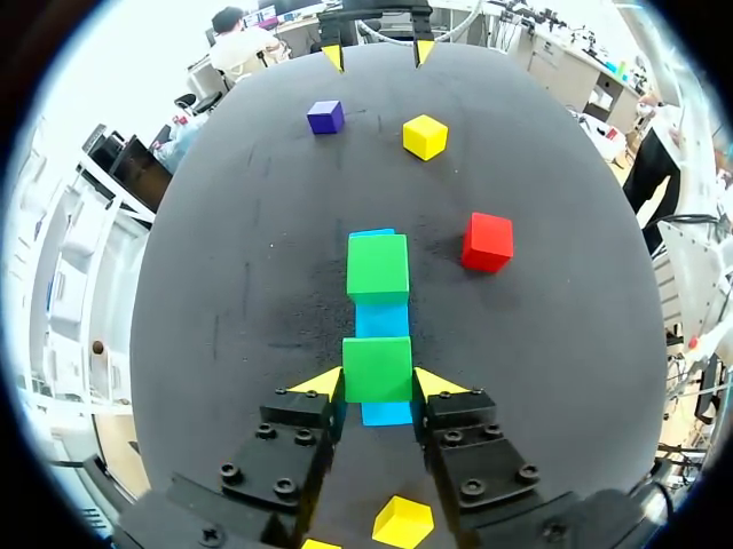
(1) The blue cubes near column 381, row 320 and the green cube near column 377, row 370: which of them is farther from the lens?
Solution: The blue cubes
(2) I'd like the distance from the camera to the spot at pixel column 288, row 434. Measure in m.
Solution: Around 0.063 meters
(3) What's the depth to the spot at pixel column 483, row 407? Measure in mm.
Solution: Around 67 millimeters
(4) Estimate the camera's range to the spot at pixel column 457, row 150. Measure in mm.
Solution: Around 213 millimeters
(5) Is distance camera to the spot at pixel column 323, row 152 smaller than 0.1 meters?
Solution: No
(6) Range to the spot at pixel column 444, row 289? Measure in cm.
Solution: Around 16.9 centimeters
